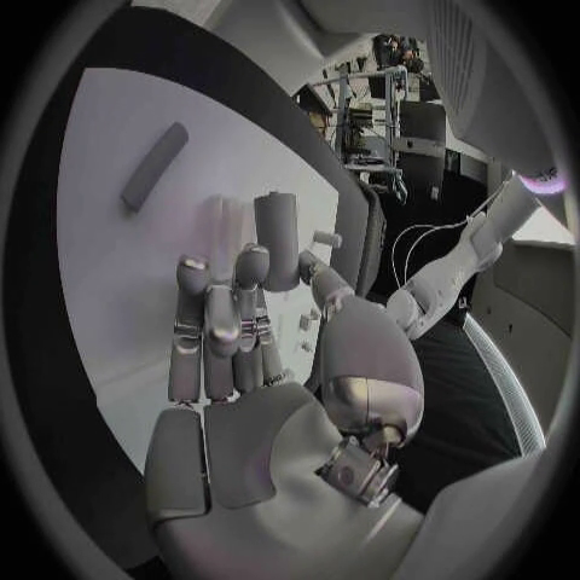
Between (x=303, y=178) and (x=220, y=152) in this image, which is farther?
(x=303, y=178)

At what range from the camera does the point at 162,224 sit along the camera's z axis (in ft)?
0.29

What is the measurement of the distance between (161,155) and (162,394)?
0.14m

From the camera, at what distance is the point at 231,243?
0.14 meters

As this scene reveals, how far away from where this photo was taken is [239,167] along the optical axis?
0.407ft

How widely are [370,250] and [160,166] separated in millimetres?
1070

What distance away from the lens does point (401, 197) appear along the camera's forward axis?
103.8 cm

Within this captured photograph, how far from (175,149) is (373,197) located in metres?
1.02

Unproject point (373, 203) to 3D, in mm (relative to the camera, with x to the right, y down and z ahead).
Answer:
(528, -412, 842)

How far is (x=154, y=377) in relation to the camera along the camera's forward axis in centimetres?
9.3

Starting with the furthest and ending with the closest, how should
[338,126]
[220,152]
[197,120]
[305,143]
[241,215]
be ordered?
[338,126], [305,143], [241,215], [220,152], [197,120]

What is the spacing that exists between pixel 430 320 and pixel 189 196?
507 mm

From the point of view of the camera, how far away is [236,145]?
0.12 meters

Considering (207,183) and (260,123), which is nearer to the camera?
(207,183)

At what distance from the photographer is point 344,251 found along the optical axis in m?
0.43

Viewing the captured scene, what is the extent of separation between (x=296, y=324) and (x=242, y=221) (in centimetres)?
17.7

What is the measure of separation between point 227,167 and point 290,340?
225 mm

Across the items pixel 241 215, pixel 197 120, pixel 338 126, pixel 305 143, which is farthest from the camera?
pixel 338 126

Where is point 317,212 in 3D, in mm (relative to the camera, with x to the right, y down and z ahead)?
(50, -100, 248)

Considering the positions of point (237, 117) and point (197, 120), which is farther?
point (237, 117)

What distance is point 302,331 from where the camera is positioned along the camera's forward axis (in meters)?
0.30

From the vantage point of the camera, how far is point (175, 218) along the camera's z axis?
9.4cm

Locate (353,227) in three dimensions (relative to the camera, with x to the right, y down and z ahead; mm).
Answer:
(207, -151, 460)
